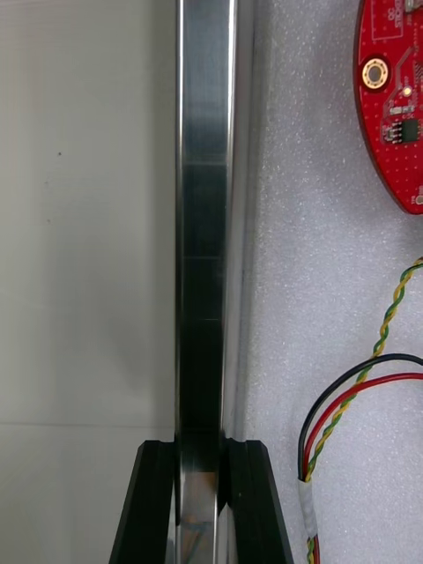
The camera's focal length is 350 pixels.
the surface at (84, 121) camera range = 0.110 meters
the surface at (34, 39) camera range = 0.104 meters
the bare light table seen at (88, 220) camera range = 0.117 meters
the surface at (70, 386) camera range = 0.132 meters
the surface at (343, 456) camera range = 0.141 meters
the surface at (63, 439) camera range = 0.138 meters
